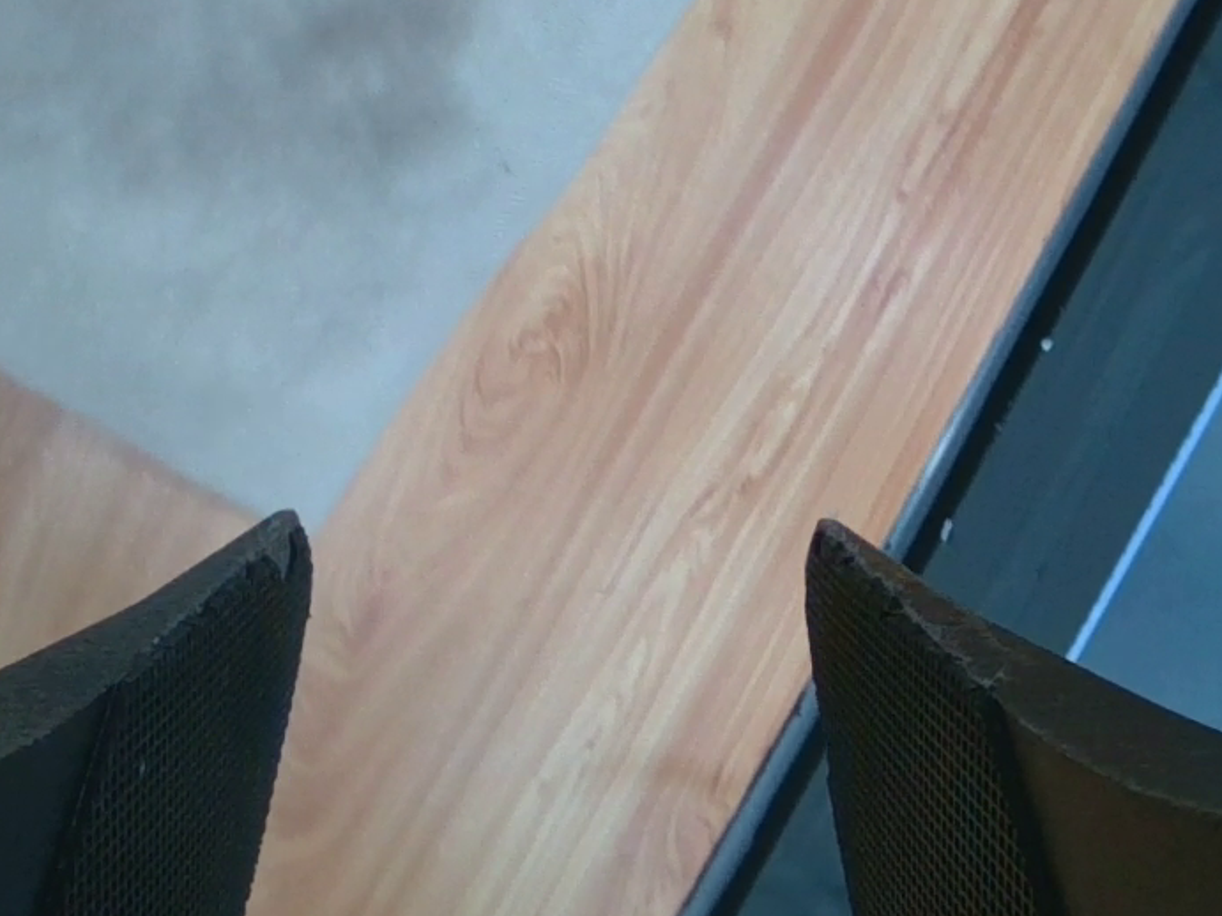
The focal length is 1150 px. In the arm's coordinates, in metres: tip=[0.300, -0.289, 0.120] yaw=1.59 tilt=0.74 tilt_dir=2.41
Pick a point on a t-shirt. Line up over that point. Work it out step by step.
T-shirt: pixel (76, 52)
Going straight down, the gripper lands at: (281, 338)
Offset right in the image ≈ -0.033 m
Offset up in the image ≈ 0.057 m
Image right, in the arm's axes = (cos(yaw), sin(yaw)) = (cos(1.59), sin(1.59)) = (-0.019, 1.000)
Image up, in the arm's axes = (-sin(yaw), cos(yaw)) = (-1.000, -0.019)
Move = offset right · image right + offset up · image up = -0.033 · (-0.019, 1.000) + 0.057 · (-1.000, -0.019) = (-0.056, -0.034) m
New position = tip + move = (0.300, -0.289) + (-0.056, -0.034) = (0.244, -0.323) m
Length of the move = √((-0.056)² + (-0.034)²) = 0.066 m
Already lined up (within 0.02 m)? 0.066 ≥ 0.02, so no
